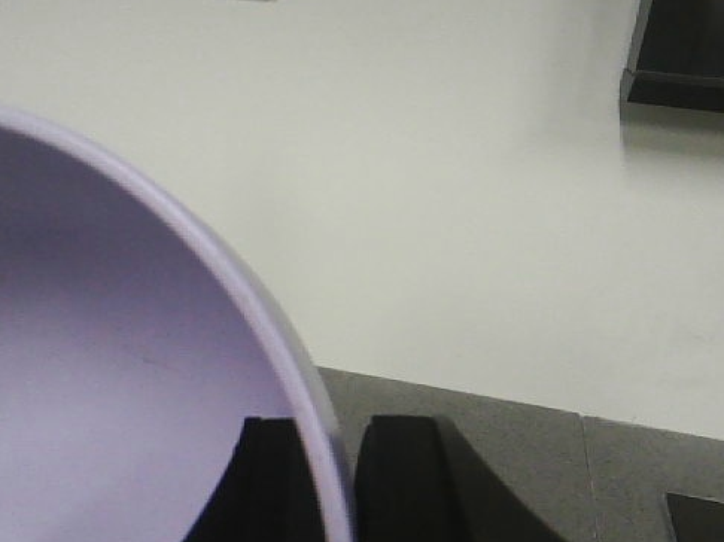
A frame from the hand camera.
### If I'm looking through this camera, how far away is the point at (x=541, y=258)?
Roughly 67.2 centimetres

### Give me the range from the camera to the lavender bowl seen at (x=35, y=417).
Roughly 16.4 centimetres

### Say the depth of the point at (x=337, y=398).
Roughly 71.2 centimetres

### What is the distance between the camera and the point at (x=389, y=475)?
Roughly 10.0 centimetres

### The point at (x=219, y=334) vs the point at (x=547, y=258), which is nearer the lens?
The point at (x=219, y=334)

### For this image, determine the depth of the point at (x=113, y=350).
Roughly 15.8 centimetres

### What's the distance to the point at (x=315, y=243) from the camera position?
Roughly 71.3 centimetres

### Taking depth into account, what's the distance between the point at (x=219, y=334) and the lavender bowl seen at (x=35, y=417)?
Roughly 5.4 centimetres

